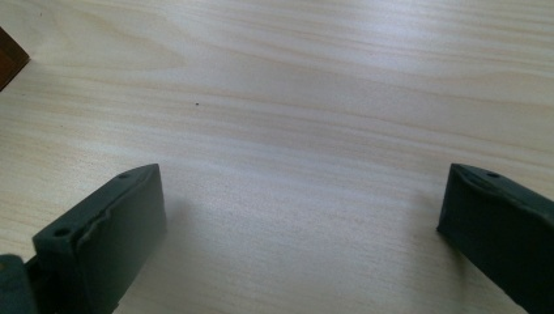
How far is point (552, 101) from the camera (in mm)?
130

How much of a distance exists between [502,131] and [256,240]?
11.6 cm

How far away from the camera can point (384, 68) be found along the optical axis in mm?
140

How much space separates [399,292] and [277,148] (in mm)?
70

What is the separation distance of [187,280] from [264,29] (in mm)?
125

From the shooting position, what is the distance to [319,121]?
0.127 m

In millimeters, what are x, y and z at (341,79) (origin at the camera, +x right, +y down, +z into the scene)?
(31, -37, 137)

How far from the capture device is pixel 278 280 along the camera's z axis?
0.328 ft

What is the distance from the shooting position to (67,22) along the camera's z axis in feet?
0.512

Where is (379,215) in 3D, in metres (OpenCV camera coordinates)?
(0.040, 0.022, 0.109)

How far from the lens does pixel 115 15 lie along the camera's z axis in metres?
0.158

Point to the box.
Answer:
(11, 62)

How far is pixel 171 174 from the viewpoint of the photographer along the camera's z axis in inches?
4.61

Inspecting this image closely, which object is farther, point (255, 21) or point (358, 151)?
point (255, 21)

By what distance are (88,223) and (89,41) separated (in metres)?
0.134

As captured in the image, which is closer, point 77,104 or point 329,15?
point 77,104

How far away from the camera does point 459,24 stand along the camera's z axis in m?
0.151

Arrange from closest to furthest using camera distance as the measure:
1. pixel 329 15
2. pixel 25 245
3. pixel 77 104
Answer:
pixel 25 245 → pixel 77 104 → pixel 329 15
